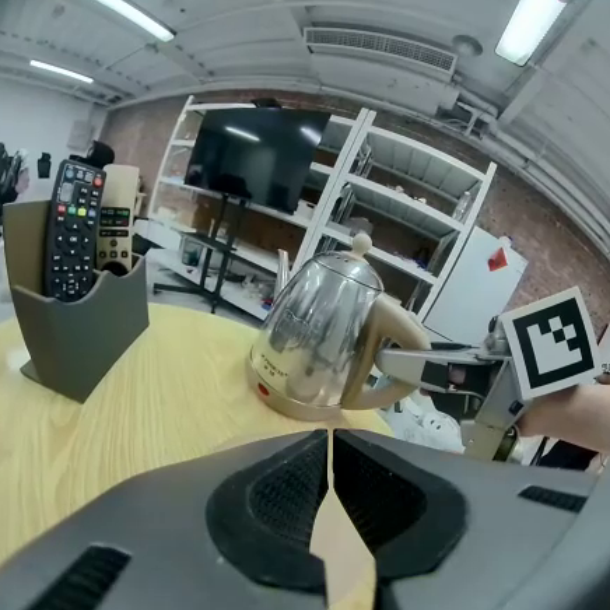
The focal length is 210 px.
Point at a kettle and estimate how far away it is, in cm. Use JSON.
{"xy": [329, 321], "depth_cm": 21.8}
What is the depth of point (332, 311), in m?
0.218
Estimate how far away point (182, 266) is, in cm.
188.8
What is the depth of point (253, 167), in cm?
122.1
